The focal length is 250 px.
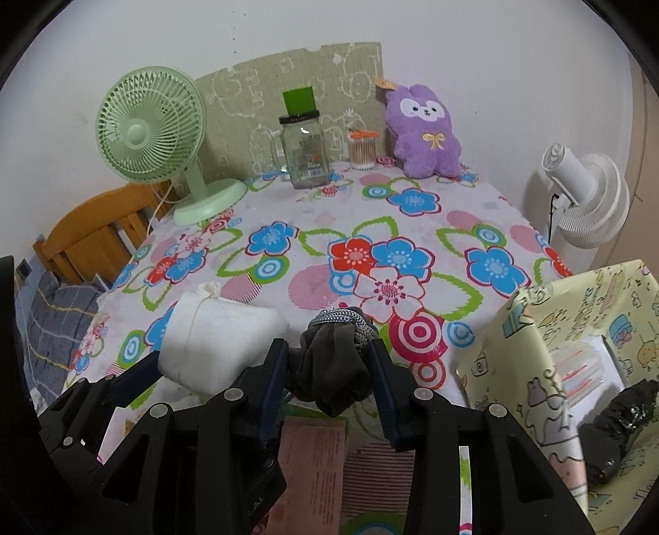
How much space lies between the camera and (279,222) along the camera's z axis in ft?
1.218

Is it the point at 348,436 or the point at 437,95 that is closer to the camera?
the point at 348,436

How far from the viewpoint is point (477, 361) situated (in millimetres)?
132

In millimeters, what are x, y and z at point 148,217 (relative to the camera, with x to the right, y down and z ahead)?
(-538, -194, 608)

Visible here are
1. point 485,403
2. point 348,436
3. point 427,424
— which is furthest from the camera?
point 348,436

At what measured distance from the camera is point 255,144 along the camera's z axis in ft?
1.676

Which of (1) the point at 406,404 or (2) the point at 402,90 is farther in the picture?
(2) the point at 402,90

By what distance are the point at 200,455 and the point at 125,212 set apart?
0.796m

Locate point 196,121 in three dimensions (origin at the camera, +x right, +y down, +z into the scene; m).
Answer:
(-0.206, -0.254, 0.301)

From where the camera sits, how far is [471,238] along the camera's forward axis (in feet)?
0.925

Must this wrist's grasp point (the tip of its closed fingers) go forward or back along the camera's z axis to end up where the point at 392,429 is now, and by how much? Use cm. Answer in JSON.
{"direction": "back", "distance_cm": 6.1}

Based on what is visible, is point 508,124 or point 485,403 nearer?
point 485,403

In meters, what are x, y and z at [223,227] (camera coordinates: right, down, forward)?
(-0.175, -0.092, 0.399)

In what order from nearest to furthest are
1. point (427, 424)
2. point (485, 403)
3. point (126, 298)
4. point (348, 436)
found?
1. point (427, 424)
2. point (485, 403)
3. point (348, 436)
4. point (126, 298)

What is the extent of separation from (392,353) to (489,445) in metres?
0.146

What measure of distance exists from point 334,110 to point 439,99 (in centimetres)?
24.8

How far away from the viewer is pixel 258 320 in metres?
0.146

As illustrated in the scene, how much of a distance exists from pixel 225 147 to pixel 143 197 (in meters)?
0.270

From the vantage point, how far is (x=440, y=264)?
0.259m

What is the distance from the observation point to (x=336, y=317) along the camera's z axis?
135 mm

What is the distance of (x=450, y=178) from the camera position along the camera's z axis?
417 mm

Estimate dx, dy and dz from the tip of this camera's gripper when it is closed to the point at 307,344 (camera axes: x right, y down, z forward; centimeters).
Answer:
(-1.1, -0.6, -0.6)

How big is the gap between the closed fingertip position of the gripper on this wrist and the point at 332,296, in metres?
0.125

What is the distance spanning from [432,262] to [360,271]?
8.2cm

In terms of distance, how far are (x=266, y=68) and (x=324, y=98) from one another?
0.486 feet

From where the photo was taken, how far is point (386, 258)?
0.280 m

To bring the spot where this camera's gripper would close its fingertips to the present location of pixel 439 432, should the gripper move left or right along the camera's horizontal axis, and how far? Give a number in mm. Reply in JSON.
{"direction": "right", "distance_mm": 31}
